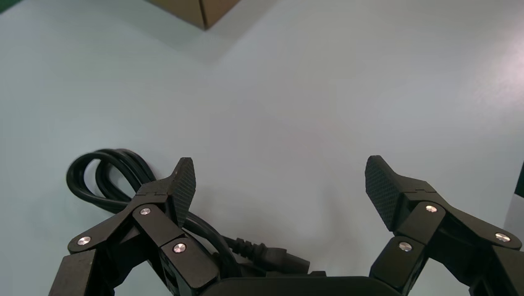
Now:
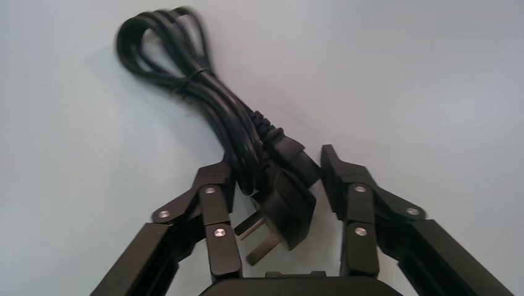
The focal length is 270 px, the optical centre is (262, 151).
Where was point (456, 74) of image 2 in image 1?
[328, 142]
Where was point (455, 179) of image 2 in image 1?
[340, 222]
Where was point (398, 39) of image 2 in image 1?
[284, 123]
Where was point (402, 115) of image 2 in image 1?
[297, 182]
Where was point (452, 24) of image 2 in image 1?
[319, 104]
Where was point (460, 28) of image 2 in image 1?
[325, 106]
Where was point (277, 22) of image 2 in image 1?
[193, 125]
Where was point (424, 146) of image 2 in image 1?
[315, 202]
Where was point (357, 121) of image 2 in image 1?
[266, 193]
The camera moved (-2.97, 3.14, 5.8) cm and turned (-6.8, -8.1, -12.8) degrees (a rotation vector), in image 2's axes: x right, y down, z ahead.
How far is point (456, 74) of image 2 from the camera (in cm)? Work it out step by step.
Same point in image 1: (328, 142)
Lens distortion: small
With the camera's turn undone = (328, 142) rotated by (6.8, 8.1, 12.8) degrees = (375, 129)
Shift in x = 375 - 456 = -81 px
Pixels from centre = 375 - 262 = 113 px
Depth = (focal length * move right - pixels from centre * move ahead) / shift = (270 * (-2.97) - 113 * 5.8) / (-81) = (-801.9 - 655.4) / (-81) = -1457.3 / (-81) = 18.0 cm
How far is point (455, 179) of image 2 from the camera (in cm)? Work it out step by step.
Same point in image 1: (340, 222)
Lens distortion: small
With the camera's turn undone = (340, 222) rotated by (6.8, 8.1, 12.8) degrees = (365, 211)
Shift in x = 365 - 455 = -90 px
Pixels from centre = 365 - 262 = 103 px
Depth = (focal length * move right - pixels from centre * move ahead) / shift = (270 * (-2.97) - 103 * 5.8) / (-90) = (-801.9 - 597.4) / (-90) = -1399.3 / (-90) = 15.5 cm
